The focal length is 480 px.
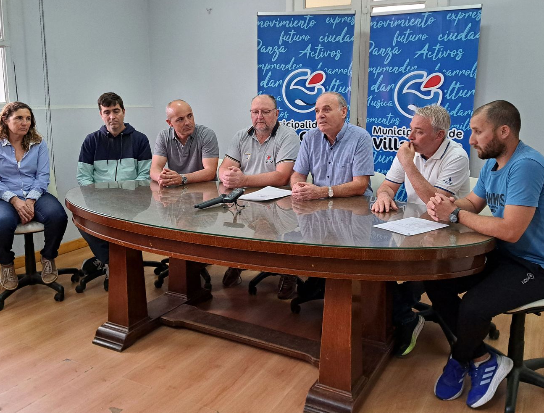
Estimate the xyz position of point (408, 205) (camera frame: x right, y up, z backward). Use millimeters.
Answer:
(698, 5, -2464)

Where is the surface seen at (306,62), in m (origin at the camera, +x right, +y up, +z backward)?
(0.30, 1.23, -4.08)

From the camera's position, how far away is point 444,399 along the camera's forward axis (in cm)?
216

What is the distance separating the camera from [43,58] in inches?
157

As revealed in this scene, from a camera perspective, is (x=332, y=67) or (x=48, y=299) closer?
(x=48, y=299)

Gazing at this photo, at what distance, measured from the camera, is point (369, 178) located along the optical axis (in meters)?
2.89

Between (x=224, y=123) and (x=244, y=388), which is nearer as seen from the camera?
(x=244, y=388)

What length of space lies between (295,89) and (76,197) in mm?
2175

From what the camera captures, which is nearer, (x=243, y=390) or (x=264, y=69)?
(x=243, y=390)

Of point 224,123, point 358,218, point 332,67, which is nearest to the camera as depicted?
point 358,218

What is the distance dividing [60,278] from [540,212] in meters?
3.30

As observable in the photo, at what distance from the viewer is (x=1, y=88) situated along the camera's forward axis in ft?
12.3

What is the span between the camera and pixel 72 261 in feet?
13.5

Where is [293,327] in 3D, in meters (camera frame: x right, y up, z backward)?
(0.13, -0.72, -2.88)

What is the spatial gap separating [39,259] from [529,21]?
169 inches

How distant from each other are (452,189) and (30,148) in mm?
2884

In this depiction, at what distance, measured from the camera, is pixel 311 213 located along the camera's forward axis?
7.43ft

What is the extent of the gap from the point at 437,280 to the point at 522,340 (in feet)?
1.50

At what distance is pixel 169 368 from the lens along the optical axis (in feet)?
7.99

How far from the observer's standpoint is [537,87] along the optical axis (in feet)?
11.6

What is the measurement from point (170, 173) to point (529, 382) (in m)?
2.21

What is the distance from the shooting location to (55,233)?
132 inches

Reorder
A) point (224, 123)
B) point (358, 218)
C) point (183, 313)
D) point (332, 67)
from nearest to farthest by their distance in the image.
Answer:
point (358, 218) → point (183, 313) → point (332, 67) → point (224, 123)
